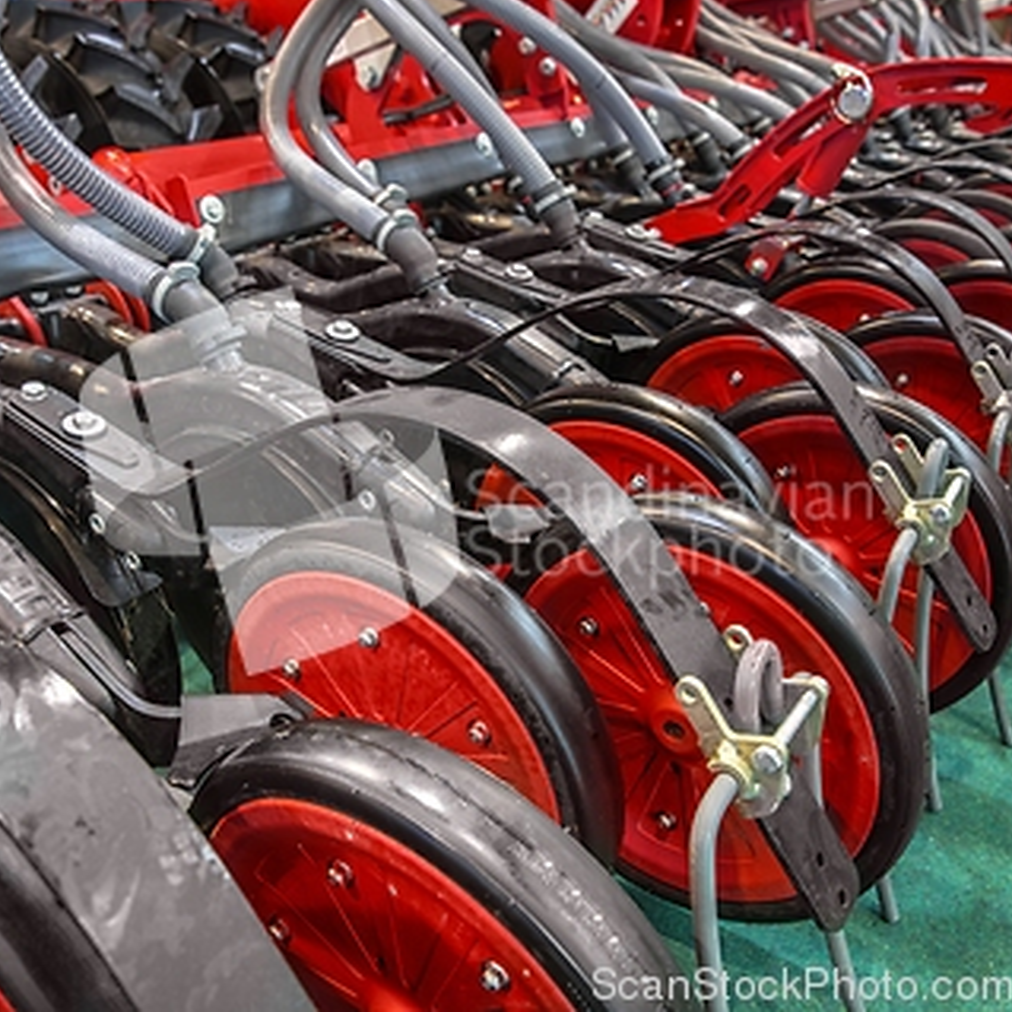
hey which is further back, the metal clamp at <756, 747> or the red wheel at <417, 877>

the metal clamp

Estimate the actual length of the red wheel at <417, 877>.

11.1 in

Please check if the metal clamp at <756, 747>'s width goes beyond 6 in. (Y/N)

N

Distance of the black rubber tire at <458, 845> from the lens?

28.4 in

